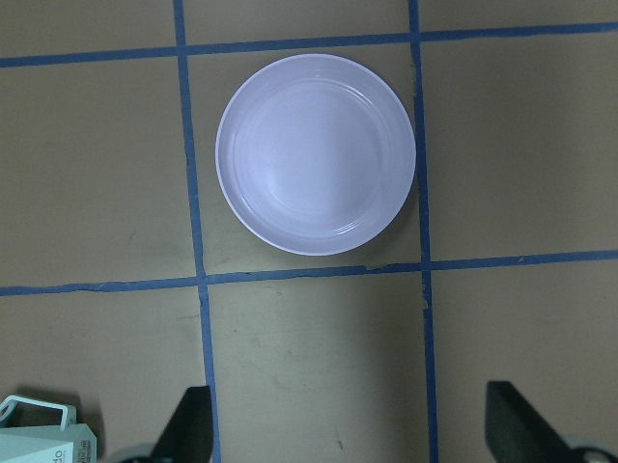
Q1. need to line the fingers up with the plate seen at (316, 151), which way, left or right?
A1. left

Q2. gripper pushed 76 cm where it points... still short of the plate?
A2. nope

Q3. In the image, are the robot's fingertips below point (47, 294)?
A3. yep

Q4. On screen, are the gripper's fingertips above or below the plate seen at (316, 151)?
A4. below

